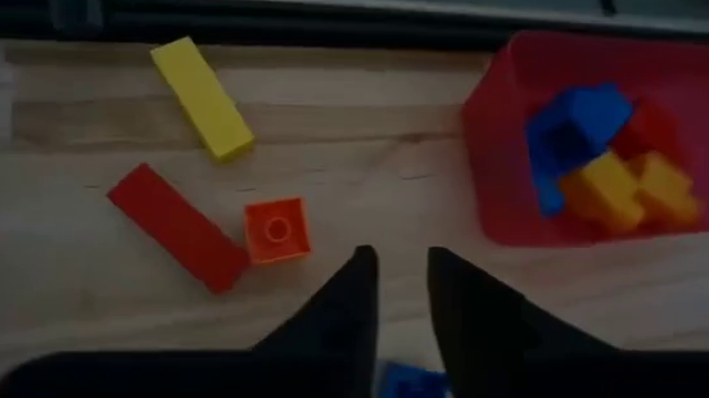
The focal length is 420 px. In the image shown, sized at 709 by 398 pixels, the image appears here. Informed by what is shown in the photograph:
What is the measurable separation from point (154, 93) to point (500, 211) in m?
0.21

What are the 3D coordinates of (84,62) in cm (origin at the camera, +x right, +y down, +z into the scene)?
(-15.2, -7.7, 23.6)

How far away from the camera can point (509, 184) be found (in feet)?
0.78

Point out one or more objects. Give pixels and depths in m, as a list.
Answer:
- red bar (180, 227): 0.215 m
- blue block (411, 390): 0.231 m
- yellow bar (204, 96): 0.234 m
- orange cube (275, 233): 0.221 m

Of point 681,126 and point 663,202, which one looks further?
point 681,126

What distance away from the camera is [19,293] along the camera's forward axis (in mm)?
205

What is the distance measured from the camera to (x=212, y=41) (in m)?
0.26

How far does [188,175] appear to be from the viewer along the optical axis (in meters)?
0.24

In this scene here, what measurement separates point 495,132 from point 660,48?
13.1 cm

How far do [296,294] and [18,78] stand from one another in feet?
0.62

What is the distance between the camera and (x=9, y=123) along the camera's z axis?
0.724ft

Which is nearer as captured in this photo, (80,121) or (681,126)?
(80,121)

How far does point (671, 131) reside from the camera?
0.30 metres

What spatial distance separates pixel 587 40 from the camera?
0.25m

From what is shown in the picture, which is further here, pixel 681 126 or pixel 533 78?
pixel 681 126

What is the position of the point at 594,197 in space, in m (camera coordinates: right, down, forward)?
(0.160, -0.001, 0.271)

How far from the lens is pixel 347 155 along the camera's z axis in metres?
0.26

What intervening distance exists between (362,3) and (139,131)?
0.522 feet
